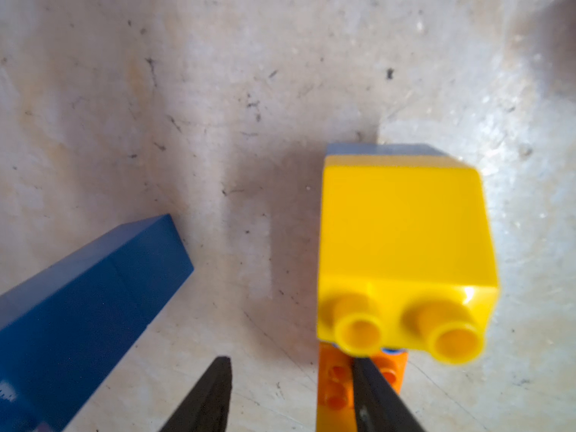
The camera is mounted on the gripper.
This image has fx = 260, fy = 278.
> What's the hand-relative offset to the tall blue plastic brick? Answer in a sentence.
The fingertips will meet the tall blue plastic brick after a gripper-frame move of 6.7 cm left, 3.1 cm up and 2.0 cm back.
